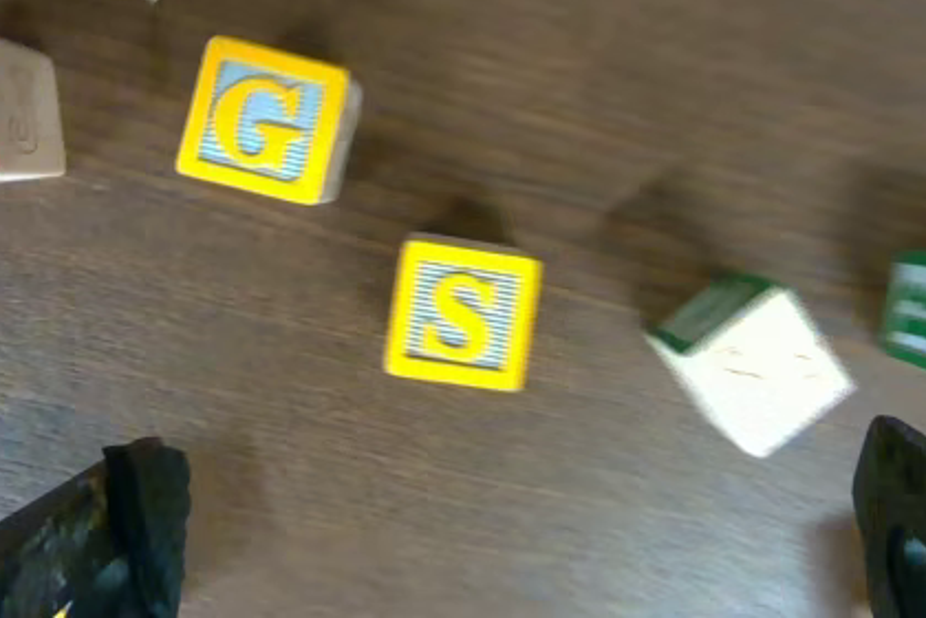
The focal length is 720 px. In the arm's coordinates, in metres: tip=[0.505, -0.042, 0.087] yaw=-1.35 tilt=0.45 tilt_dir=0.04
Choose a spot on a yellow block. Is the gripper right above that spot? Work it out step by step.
Yellow block: pixel (466, 283)
Going straight down, the gripper lands at: (468, 368)
Error right in the image ~ -0.001 m
Error up in the image ~ 0.020 m
Image right, in the arm's axes = (cos(yaw), sin(yaw)) = (cos(-1.35), sin(-1.35)) = (0.219, -0.976)
Image up, in the arm's axes = (-sin(yaw), cos(yaw)) = (0.976, 0.219)
Move = error right * image right + error up * image up = -0.001 * (0.219, -0.976) + 0.020 * (0.976, 0.219) = (0.019, 0.005) m
New position = tip + move = (0.505, -0.042) + (0.019, 0.005) = (0.524, -0.037) m
Distance to move = sqrt(0.019**2 + 0.005**2) = 0.01965 m
Lined up (within 0.02 m)? 0.01965 < 0.02, so yes
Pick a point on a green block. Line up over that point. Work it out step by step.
Green block: pixel (918, 334)
Going straight down, the gripper lands at: (468, 368)
Error right in the image ~ 0.120 m
Error up in the image ~ 0.005 m
Image right, in the arm's axes = (cos(yaw), sin(yaw)) = (cos(-1.35), sin(-1.35)) = (0.219, -0.976)
Image up, in the arm's axes = (-sin(yaw), cos(yaw)) = (0.976, 0.219)
Move = error right * image right + error up * image up = 0.120 * (0.219, -0.976) + 0.005 * (0.976, 0.219) = (0.031, -0.116) m
New position = tip + move = (0.505, -0.042) + (0.031, -0.116) = (0.536, -0.158) m
Distance to move = sqrt(0.031**2 + (-0.116)**2) = 0.120 m
Lined up already (within 0.02 m)? 0.120 >= 0.02, so no
